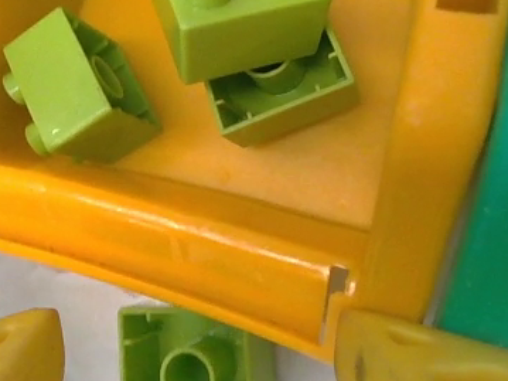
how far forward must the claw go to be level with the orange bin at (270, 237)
1.3cm

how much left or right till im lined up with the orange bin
right 1.3cm

